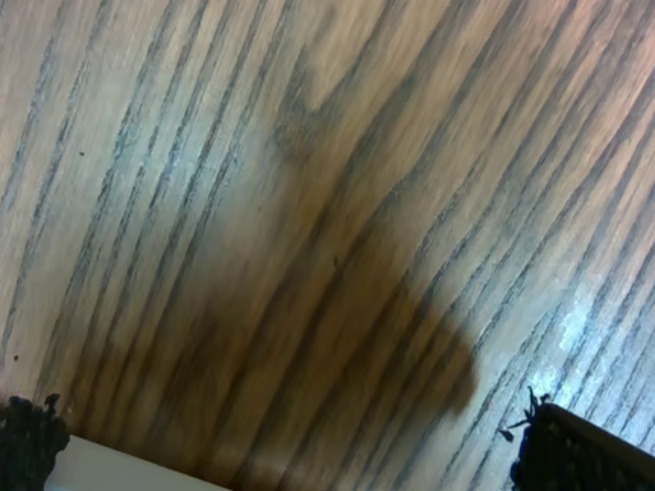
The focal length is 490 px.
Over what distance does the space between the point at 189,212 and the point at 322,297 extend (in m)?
0.035

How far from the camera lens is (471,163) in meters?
0.107

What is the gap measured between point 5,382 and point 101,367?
23mm

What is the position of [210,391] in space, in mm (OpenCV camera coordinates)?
(-27, 33, 111)

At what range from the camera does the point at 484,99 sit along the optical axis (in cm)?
10.6

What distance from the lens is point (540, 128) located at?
0.107 metres

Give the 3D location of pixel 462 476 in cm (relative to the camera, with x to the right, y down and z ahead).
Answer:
(3.2, 5.5, 11.8)

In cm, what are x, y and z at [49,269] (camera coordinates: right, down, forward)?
(-6.2, 0.5, 10.5)

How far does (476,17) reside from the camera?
0.103 metres

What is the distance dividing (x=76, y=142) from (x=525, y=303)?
0.341ft

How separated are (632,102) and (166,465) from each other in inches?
5.14

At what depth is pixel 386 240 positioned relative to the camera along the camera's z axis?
10.9 centimetres

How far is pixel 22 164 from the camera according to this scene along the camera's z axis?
102mm

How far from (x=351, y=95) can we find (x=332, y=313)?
47 millimetres

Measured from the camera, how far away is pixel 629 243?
112mm

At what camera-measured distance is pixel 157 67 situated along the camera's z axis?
101mm

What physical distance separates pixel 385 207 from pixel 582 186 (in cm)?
4.2

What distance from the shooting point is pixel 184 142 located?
10.3 centimetres
